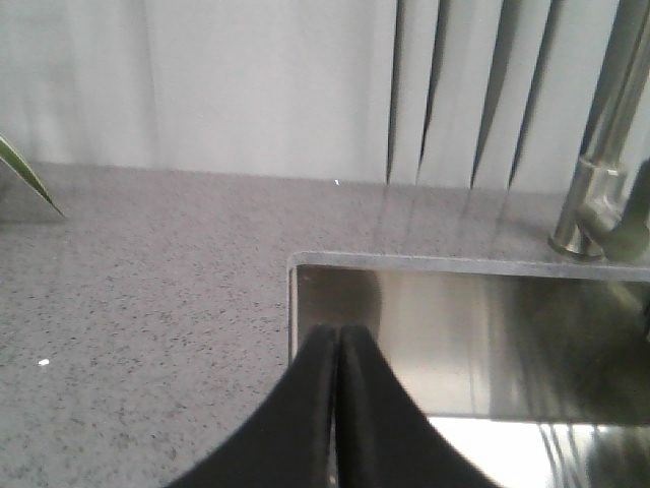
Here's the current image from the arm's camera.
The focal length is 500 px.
point (291, 295) camera depth: 16.1 in.
point (623, 295) camera depth: 18.9 in.
point (559, 199) camera depth: 24.6 in.
point (375, 460) camera depth: 2.6 in.
point (44, 452) camera depth: 10.2 in.
point (500, 65) camera depth: 23.0 in.
point (616, 266) depth value: 19.3 in.
